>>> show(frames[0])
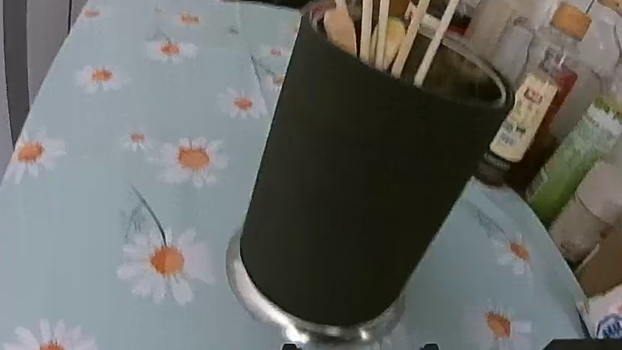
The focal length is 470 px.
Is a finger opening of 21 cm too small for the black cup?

no

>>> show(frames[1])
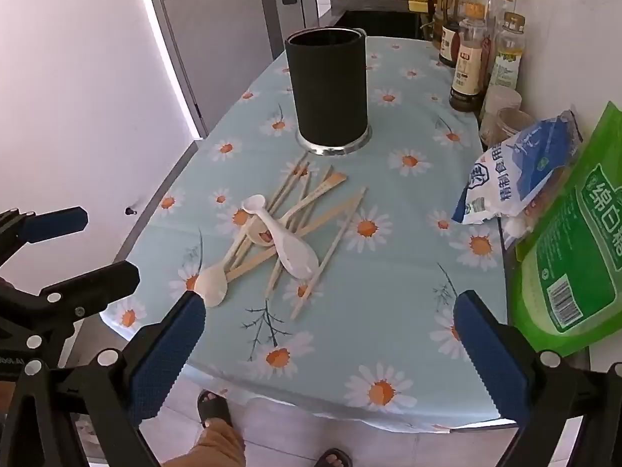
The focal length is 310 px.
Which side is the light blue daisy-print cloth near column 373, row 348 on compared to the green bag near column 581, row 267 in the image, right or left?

left

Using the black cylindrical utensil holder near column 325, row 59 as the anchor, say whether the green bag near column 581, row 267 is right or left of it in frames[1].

right

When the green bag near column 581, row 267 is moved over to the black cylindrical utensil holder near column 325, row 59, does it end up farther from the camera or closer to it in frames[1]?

farther

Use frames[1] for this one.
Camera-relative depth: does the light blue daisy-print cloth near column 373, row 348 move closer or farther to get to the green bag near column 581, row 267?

closer

